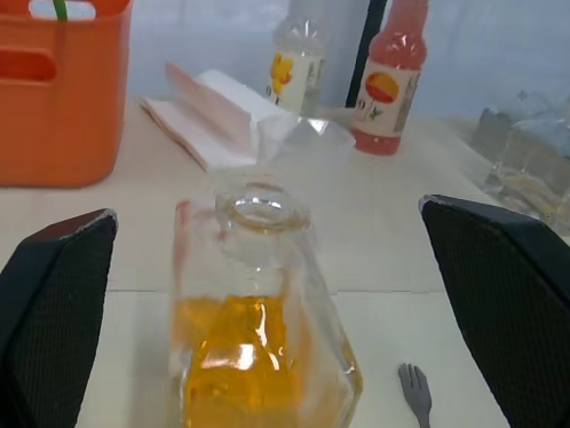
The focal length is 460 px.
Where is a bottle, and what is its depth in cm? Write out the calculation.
Position in the image: (396, 56)
Opposite edges: (369, 59), (420, 71)
Span in pixels = sqrt((420 - 369)^2 + (71 - 59)^2) = 52 px
Actual span: about 5.7 cm
Depth = focal length * actual span / span in pixels = 460 * 5.7 / 52 = 50.4 cm
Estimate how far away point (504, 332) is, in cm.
7.2
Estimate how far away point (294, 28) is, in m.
0.499
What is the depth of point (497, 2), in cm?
77.7
